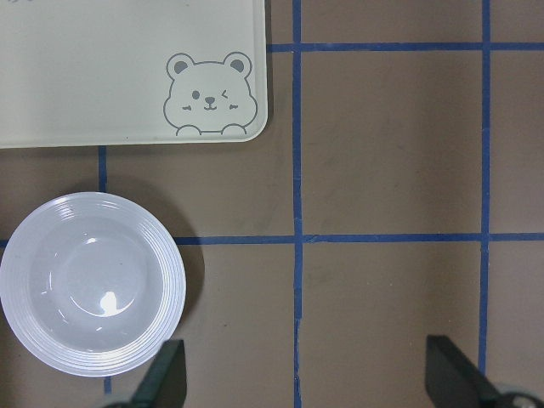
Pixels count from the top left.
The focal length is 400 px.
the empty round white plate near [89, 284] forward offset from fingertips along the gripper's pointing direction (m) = 0.327
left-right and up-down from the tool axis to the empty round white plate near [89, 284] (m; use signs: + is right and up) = -0.244, -0.080
